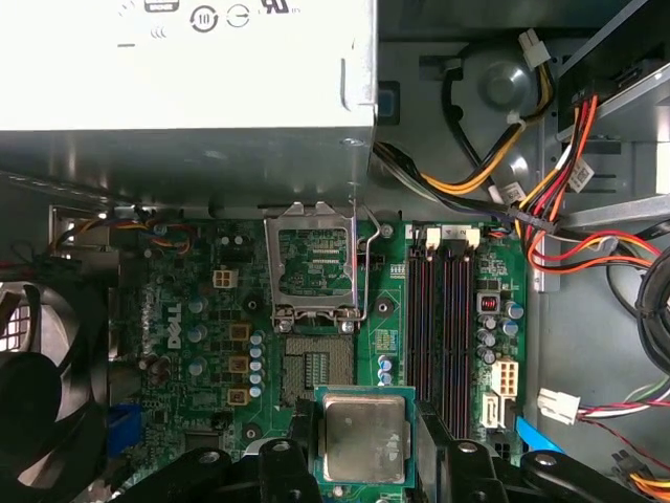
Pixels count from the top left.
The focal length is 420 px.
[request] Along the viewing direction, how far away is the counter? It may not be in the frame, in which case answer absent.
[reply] absent
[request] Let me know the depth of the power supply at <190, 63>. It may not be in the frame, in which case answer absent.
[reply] The power supply at <190, 63> sits about 0.098 metres away.
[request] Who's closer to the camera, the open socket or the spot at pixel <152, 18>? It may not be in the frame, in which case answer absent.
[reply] The nearer one is the spot at pixel <152, 18>.
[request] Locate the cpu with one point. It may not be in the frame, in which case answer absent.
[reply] <363, 436>
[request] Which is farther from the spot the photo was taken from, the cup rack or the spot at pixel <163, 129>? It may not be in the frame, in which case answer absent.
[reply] absent
